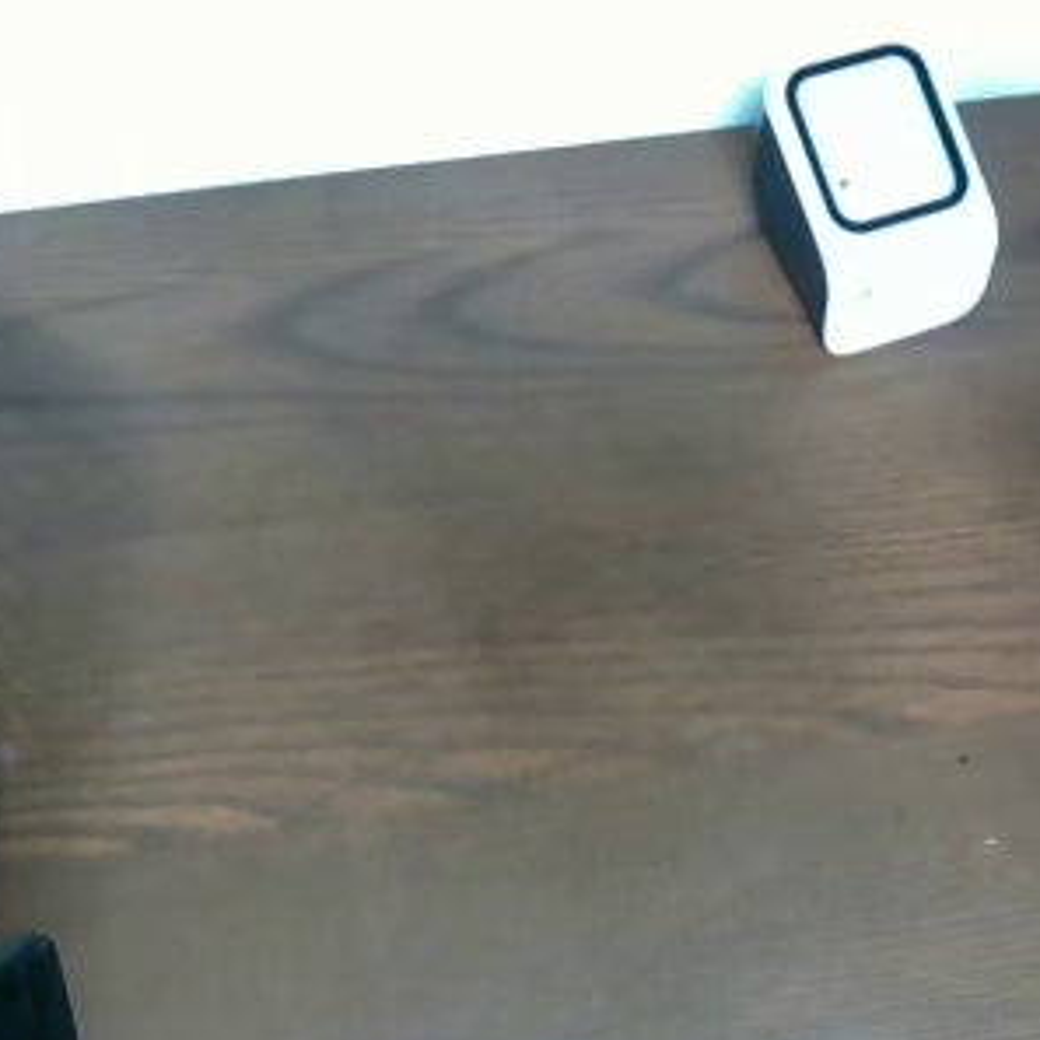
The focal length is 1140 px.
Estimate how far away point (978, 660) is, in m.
0.506
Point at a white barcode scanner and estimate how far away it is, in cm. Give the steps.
Location: (877, 208)
Opposite edges: (825, 59), (916, 332)
Size in the image = √((916 - 825)² + (332 - 59)²) = 288 px
True size ≈ 13.4 cm
Distance = focal length · true size / size in the image = 1140 · 13.4 / 288 = 53.0 cm
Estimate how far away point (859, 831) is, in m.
0.475
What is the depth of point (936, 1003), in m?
0.448
